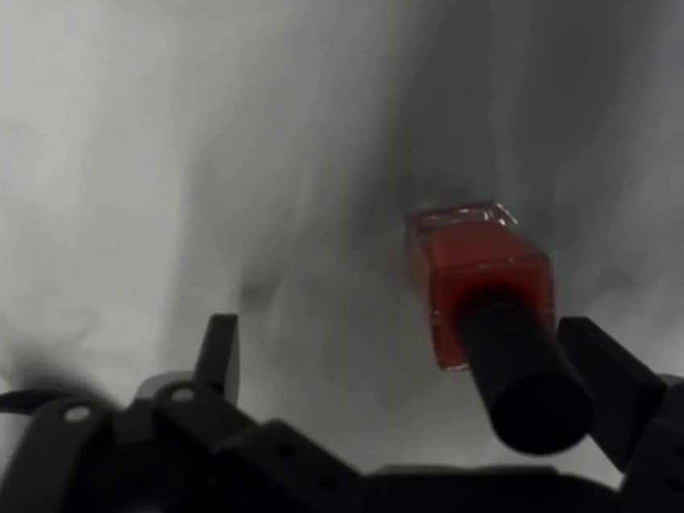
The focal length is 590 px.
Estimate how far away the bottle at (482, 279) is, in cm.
12.7
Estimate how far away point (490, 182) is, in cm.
16.6
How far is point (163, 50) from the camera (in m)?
0.160
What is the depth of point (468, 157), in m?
0.164
